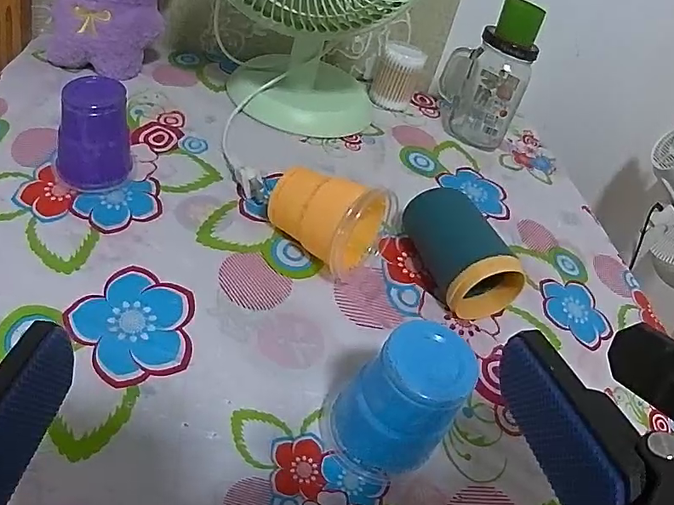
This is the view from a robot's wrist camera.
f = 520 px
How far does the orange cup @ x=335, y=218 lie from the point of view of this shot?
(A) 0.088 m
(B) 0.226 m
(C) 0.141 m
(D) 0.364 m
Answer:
D
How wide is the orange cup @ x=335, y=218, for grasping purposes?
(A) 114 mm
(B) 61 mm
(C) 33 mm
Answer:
B
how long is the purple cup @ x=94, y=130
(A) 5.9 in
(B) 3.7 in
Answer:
B
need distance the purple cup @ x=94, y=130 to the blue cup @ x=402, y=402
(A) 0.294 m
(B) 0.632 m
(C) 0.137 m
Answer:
A
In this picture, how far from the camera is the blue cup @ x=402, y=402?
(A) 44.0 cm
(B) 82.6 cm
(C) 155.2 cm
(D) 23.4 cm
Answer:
D
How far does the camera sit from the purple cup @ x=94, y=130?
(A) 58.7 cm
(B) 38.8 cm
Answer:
B
